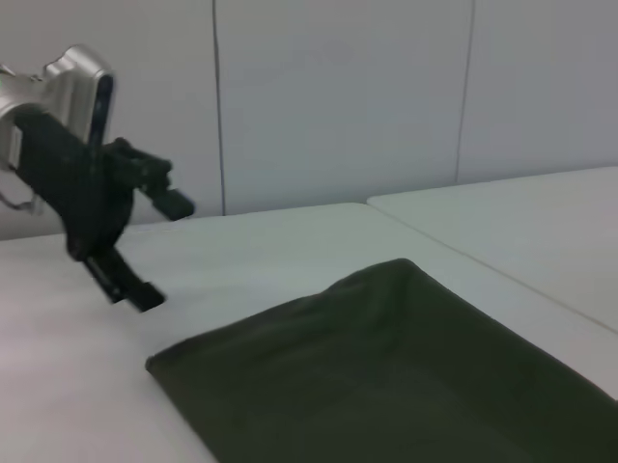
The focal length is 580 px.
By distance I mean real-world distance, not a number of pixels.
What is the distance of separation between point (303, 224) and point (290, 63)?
214mm

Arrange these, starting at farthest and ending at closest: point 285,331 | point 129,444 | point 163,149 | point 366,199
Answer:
point 366,199 → point 163,149 → point 285,331 → point 129,444

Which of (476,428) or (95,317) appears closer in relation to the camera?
(476,428)

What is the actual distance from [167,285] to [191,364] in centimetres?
16.2

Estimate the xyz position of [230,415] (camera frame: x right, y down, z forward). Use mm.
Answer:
(-53, 114, 365)

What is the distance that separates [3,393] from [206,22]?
0.49 meters

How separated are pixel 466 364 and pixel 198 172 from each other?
1.510ft

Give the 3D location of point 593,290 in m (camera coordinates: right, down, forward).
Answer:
(0.266, 0.056, 0.564)

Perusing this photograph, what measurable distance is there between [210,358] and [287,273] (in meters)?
0.19

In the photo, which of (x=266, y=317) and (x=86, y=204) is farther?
(x=266, y=317)

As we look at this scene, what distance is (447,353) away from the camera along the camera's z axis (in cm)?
44.2

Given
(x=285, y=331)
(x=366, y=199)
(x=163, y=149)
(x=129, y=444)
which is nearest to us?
(x=129, y=444)

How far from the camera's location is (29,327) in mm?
477

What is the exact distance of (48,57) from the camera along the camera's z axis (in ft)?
2.14

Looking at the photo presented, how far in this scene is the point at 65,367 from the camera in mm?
423

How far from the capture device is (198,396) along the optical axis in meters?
0.38

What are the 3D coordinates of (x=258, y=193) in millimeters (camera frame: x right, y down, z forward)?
(-79, -54, 810)

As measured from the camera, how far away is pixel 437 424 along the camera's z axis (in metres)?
0.36

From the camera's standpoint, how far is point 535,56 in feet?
3.08

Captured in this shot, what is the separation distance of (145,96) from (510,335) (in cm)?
49.5

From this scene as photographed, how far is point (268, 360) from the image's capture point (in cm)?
42.1

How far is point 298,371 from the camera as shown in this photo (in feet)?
1.34
